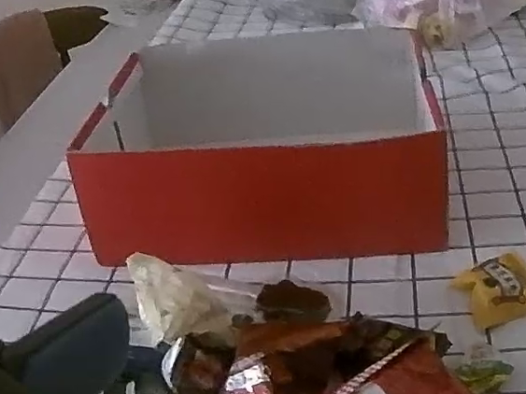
1. Which one would leave more free room on a small plate if set down on it, the yellow packet at (x=503, y=288) or the red box at (x=279, y=116)?
the yellow packet
2. Holding which one near the lens would still let the robot see more of the scene, the yellow packet at (x=503, y=288) or the red box at (x=279, y=116)?
the yellow packet
